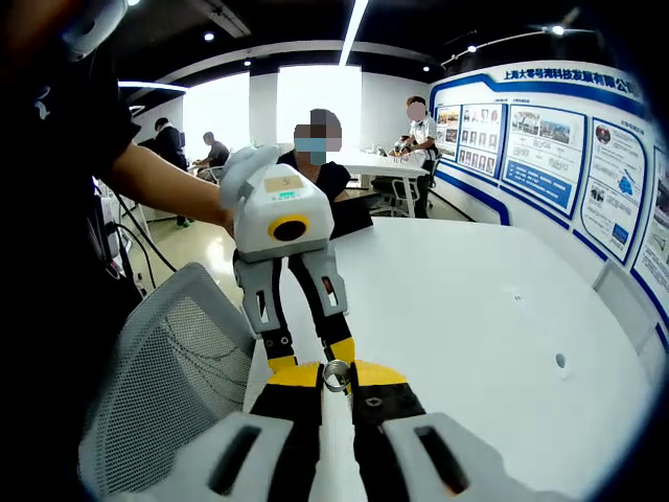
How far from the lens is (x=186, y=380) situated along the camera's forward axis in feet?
0.674

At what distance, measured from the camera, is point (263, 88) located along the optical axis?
10.686 feet

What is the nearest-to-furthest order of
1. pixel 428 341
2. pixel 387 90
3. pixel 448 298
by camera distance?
pixel 428 341
pixel 448 298
pixel 387 90

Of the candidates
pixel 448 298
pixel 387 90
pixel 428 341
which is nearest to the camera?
pixel 428 341

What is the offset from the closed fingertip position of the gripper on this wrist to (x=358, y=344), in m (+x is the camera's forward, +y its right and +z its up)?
(0.211, 0.027, -0.076)

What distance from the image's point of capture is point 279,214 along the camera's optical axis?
5.18 inches

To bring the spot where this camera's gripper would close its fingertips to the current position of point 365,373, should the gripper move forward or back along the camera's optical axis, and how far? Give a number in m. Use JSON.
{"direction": "back", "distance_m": 0.031}

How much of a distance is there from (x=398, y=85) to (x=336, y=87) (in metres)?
1.300

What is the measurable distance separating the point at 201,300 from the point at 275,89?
15.400 feet

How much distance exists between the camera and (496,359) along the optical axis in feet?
0.945

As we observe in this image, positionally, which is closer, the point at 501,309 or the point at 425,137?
the point at 501,309

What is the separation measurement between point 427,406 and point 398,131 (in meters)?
4.760

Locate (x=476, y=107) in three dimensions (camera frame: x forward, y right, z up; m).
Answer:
(2.219, 2.050, 2.264)

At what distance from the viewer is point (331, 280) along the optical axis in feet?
0.603

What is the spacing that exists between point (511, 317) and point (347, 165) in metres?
1.960

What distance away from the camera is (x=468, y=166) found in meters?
2.806

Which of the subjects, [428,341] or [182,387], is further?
[428,341]

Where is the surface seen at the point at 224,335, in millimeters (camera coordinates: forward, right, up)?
(301, -181, -120)

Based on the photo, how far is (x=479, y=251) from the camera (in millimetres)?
613

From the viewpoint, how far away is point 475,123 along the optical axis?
7.800ft

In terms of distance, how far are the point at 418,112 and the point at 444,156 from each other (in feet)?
5.551

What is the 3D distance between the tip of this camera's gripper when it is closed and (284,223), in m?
0.093

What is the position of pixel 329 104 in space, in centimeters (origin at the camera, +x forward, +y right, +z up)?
(357.0, -17.1, 305.2)

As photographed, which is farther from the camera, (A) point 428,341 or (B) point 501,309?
(B) point 501,309

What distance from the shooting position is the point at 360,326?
1.214ft

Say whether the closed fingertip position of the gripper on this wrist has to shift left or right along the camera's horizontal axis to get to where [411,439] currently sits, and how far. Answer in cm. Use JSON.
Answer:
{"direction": "right", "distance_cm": 1.6}

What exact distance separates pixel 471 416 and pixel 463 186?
363.8 cm
